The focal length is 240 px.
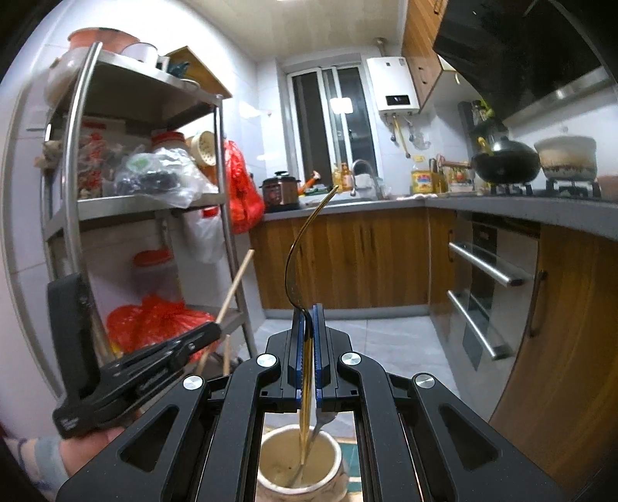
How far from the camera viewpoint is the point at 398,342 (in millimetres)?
1247

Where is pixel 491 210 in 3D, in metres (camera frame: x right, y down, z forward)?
(0.480, -0.120, 0.487)

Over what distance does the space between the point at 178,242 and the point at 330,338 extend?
1.067 metres

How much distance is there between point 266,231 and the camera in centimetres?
160.1

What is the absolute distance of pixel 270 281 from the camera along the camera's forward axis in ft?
5.534

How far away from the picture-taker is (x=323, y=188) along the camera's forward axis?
2.040 meters

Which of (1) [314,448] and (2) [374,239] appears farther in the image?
(2) [374,239]

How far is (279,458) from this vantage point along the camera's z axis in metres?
0.168

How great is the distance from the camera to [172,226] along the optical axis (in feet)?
3.053

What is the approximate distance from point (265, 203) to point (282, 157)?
1.657ft

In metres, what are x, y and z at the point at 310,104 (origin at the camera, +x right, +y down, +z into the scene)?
(0.009, -1.450, 1.953)

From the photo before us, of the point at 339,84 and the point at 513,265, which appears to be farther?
the point at 339,84

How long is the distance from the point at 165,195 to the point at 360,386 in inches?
22.99

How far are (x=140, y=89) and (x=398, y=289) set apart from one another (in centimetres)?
164.2

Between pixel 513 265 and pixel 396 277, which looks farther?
pixel 396 277

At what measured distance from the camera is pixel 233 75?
1.385 meters

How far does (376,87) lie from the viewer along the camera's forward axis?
4.984 feet

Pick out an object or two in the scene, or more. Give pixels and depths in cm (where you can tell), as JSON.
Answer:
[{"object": "silver utensil", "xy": [318, 424]}, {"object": "gold fork", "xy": [306, 380]}, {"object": "white water heater", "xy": [398, 85]}, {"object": "steel shelf rack", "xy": [147, 205], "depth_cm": 44.2}, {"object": "built-in oven", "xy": [487, 294], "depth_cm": 58.2}]
